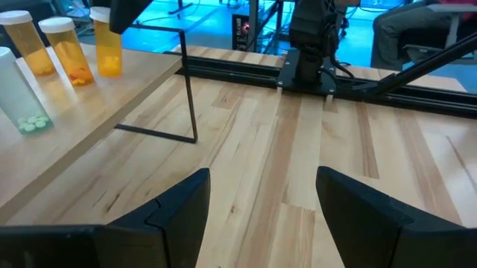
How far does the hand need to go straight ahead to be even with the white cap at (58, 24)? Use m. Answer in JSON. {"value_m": 0.139}
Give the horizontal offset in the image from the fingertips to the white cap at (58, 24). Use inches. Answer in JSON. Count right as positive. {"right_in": -6.9}
